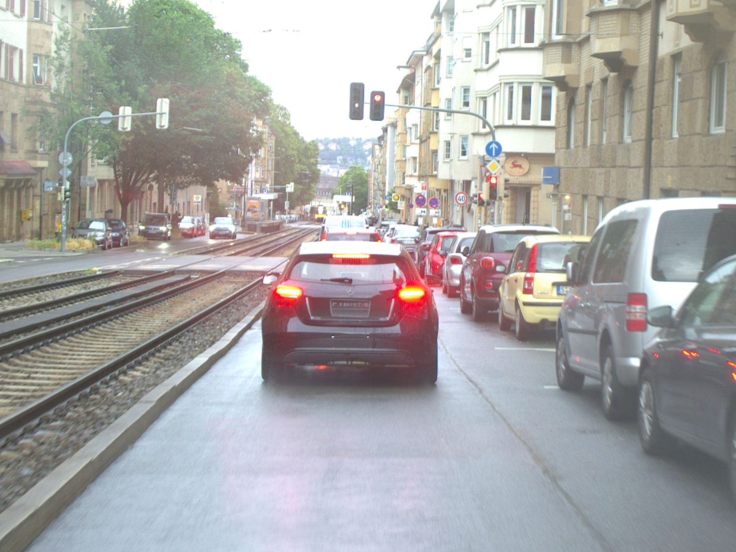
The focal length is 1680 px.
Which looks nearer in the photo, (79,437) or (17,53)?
(79,437)

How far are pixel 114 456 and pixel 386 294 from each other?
18.4 ft

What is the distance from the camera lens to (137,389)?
15.9 metres

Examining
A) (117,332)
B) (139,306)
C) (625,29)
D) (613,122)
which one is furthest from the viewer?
(613,122)

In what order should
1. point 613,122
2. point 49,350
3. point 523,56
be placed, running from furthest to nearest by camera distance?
point 523,56 > point 613,122 > point 49,350

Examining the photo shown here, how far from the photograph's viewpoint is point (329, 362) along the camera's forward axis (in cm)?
1601

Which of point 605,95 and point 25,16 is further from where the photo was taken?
point 25,16

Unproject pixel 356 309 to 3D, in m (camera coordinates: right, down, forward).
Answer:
(-0.11, 0.31, 15.95)

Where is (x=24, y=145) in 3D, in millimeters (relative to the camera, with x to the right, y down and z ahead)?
(-16328, -6182, 79892)

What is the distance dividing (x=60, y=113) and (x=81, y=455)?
64.5m

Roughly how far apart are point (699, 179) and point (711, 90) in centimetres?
191

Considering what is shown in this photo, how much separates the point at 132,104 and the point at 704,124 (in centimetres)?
4684

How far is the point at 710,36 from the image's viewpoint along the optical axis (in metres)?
32.3

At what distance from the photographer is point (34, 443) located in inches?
482

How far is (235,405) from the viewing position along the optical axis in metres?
14.5

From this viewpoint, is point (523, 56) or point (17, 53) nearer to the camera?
point (523, 56)

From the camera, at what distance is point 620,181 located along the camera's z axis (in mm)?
44423

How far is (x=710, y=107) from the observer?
108 ft

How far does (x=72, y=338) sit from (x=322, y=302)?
7035mm

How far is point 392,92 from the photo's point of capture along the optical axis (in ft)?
191

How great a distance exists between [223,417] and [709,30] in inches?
820

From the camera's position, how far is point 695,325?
11122 millimetres

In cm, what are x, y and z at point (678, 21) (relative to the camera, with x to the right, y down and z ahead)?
(681, -553, 3682)
